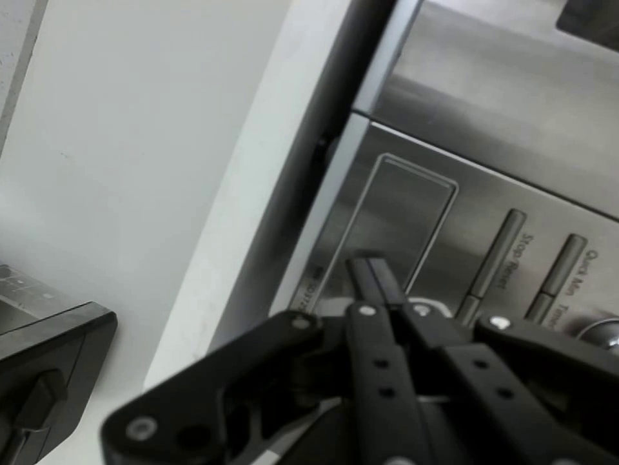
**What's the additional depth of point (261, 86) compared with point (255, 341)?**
The gap is 58 mm.

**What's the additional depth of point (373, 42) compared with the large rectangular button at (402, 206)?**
The gap is 41 mm.

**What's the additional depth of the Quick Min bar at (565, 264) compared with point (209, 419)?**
The gap is 87 mm.

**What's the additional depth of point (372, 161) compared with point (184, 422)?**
The gap is 92 mm.

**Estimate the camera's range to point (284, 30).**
Point (284, 30) sits about 164 mm away.

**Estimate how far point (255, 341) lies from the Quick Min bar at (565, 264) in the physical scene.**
Estimated: 122 mm.

